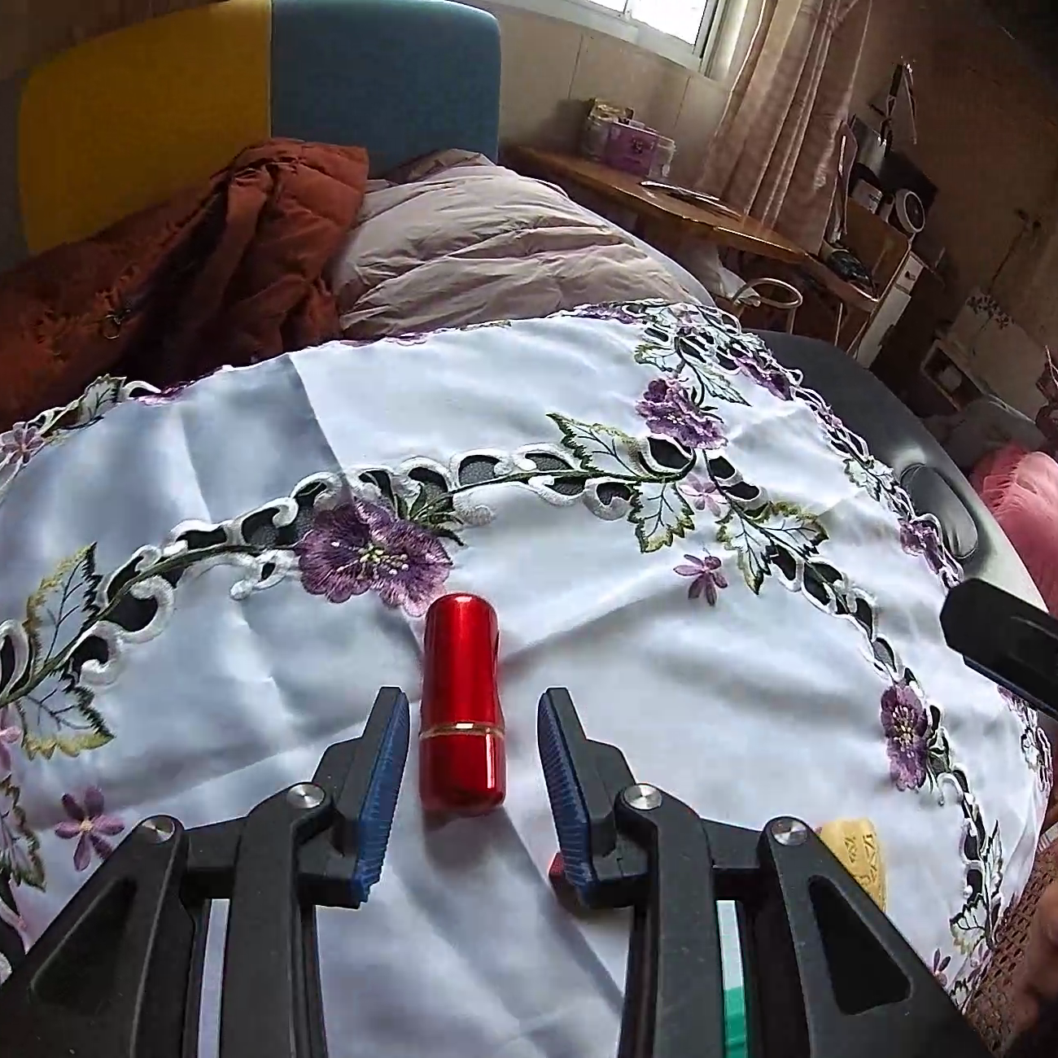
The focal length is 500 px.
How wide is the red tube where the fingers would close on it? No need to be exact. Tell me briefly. The red tube: about 1 in.
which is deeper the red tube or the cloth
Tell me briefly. It would be the cloth.
